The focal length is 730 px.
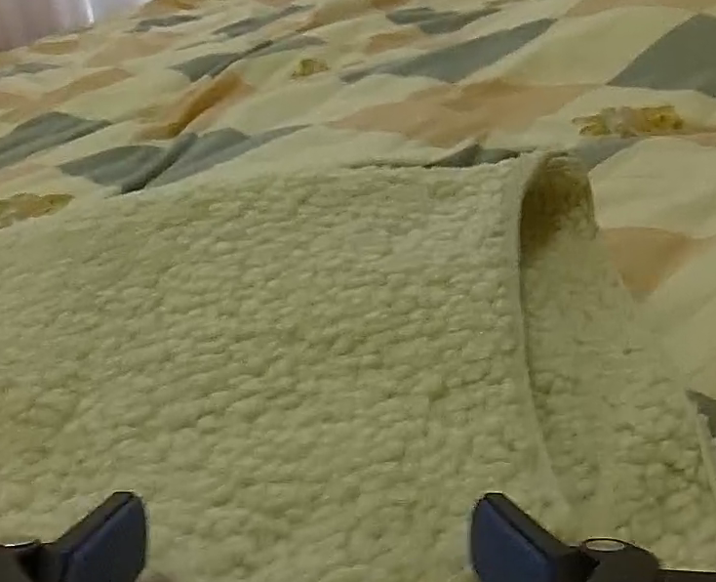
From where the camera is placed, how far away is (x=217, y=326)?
0.26m

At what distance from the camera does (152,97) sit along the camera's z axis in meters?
0.74

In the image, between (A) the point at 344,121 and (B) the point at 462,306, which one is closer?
(B) the point at 462,306

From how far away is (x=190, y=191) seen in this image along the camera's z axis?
344 mm

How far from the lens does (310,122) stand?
597 millimetres

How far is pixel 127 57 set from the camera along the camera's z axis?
1.01 metres

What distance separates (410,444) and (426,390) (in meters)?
0.02

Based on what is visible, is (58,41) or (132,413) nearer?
(132,413)

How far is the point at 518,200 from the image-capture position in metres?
0.32

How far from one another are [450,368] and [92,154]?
0.47 metres

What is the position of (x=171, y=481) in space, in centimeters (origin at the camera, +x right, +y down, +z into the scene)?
(-5.4, 5.5, 20.1)

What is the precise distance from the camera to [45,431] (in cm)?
22.7

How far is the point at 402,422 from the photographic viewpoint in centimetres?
21.6

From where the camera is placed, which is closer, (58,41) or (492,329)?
(492,329)

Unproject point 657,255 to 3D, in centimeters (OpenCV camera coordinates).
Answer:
(15.1, -2.0, 34.7)

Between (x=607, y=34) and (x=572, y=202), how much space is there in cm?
34.7

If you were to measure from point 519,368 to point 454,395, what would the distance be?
2.4cm
